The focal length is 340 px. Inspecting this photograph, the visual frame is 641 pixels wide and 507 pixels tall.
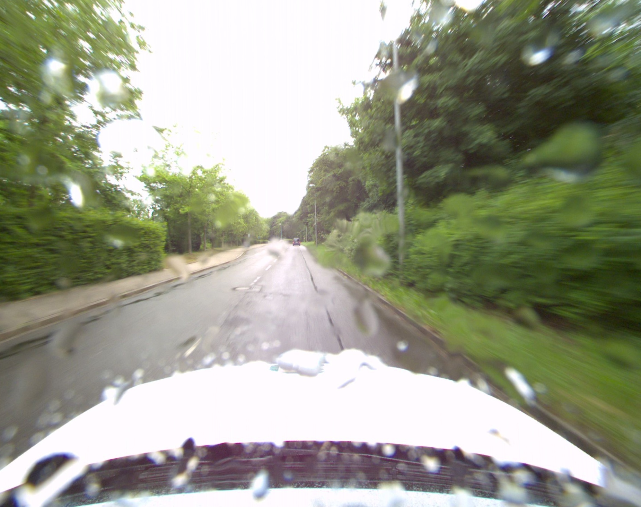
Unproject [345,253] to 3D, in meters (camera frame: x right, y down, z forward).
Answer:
(1.25, -0.02, 18.36)

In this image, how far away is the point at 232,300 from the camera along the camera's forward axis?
8.27 metres

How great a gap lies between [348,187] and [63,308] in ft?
109

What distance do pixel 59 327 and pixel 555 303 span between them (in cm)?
822

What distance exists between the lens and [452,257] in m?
6.57

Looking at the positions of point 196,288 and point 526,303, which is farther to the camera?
point 196,288

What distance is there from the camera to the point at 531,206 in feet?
15.8

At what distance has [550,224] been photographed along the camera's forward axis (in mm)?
4500

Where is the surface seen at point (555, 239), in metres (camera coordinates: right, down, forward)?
(2.80, -0.18, 4.31)

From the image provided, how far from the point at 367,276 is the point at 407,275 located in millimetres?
2669

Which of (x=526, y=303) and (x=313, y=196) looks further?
(x=313, y=196)

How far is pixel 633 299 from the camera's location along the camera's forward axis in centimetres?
415

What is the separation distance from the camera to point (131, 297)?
938 cm

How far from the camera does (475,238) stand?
617 centimetres

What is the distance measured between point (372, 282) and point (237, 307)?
4.28 meters

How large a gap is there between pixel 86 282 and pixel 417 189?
12794 millimetres

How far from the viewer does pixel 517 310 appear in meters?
5.34

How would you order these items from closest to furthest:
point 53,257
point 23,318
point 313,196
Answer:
point 23,318 → point 53,257 → point 313,196

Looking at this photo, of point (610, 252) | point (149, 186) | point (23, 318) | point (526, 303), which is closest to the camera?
point (610, 252)

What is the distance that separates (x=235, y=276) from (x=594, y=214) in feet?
40.1

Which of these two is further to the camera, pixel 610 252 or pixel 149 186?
pixel 149 186

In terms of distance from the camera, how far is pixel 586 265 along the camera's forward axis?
394 centimetres

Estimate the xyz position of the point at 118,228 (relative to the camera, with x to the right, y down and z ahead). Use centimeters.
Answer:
(-791, -95, 1245)
